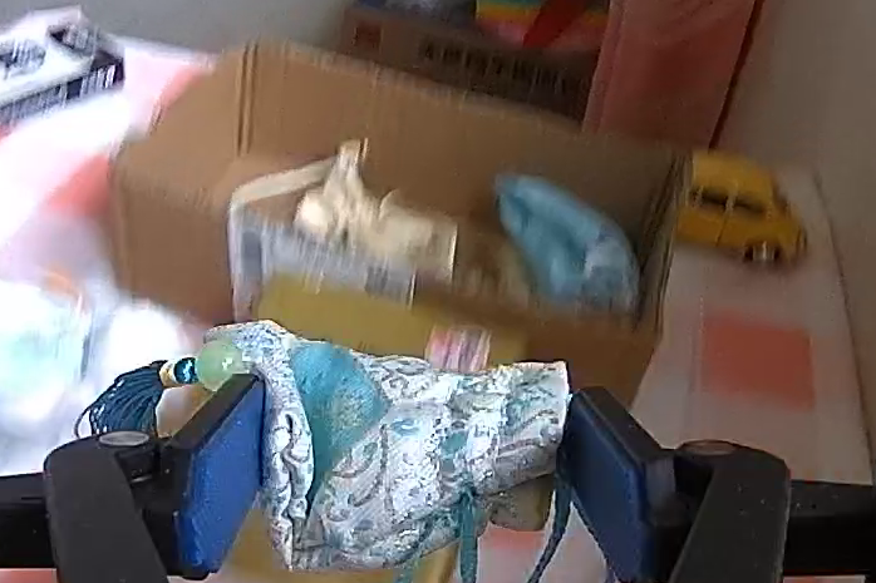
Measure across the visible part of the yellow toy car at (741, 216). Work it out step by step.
True size ≈ 5.3 cm
Edge pixels: (730, 258), (756, 164)
Apparent size = √((756 − 730)² + (258 − 164)²) = 98 px
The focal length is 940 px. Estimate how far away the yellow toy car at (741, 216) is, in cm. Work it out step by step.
Depth = focal length × true size / apparent size = 940 × 5.3 / 98 = 50.8 cm
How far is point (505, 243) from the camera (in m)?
0.431
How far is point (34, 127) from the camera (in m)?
0.509
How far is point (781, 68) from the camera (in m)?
0.767
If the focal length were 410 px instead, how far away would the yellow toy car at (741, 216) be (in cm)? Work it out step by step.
Depth = focal length × true size / apparent size = 410 × 5.3 / 98 = 22.2 cm
